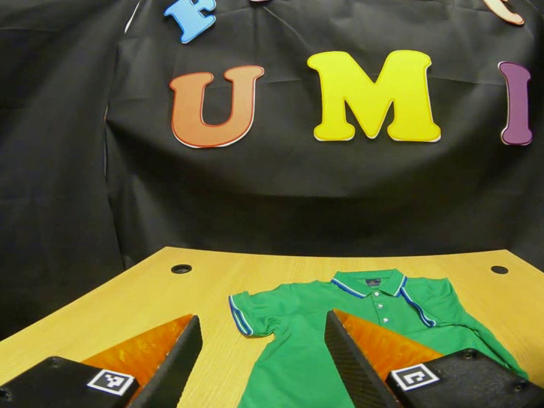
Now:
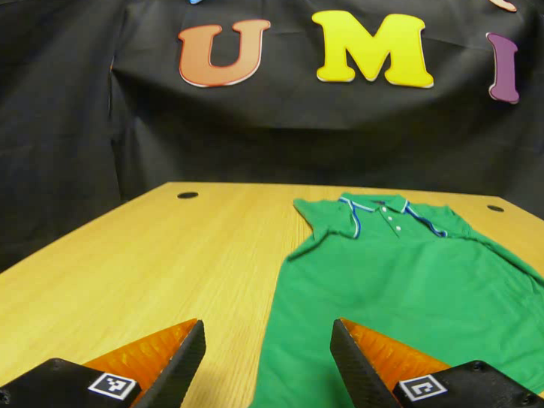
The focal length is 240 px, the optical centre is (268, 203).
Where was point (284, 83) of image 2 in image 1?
[279, 143]
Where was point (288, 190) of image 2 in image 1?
[283, 264]
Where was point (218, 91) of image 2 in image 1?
[212, 153]
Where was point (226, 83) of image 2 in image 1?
[219, 145]
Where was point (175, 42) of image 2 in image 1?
[167, 92]
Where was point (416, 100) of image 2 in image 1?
[422, 157]
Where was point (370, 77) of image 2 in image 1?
[371, 133]
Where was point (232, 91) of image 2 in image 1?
[226, 153]
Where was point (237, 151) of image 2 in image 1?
[232, 217]
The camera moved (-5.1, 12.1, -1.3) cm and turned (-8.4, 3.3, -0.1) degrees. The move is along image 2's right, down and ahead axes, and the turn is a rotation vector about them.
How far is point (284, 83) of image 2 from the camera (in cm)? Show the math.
In image 1: (279, 143)
Lens distortion: too large to triangulate
Depth ≈ 61.3 cm
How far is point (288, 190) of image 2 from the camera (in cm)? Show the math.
In image 1: (283, 264)
Lens distortion: too large to triangulate
Depth ≈ 63.4 cm
